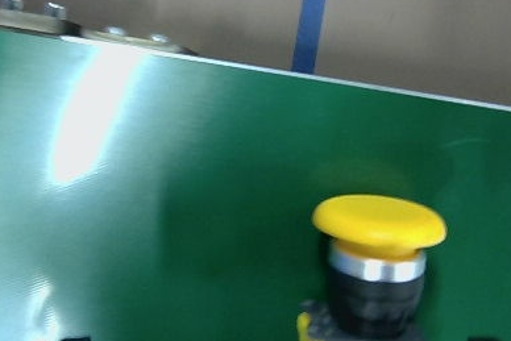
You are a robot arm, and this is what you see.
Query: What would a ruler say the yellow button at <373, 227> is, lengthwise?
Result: 43 mm
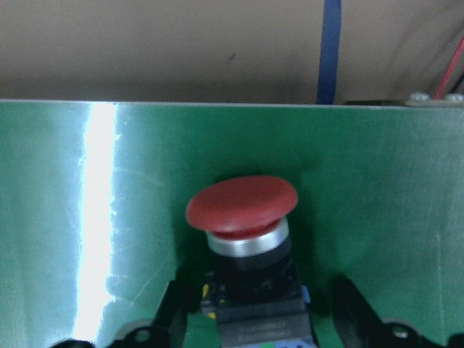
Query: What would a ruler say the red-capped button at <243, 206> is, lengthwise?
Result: 41 mm
